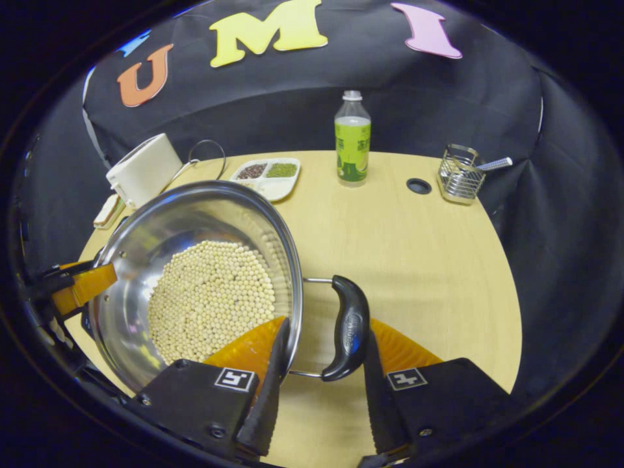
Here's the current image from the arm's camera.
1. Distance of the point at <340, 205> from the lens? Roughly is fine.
379 millimeters.
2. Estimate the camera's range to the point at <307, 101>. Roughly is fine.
495 millimeters.
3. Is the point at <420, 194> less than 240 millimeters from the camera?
No.
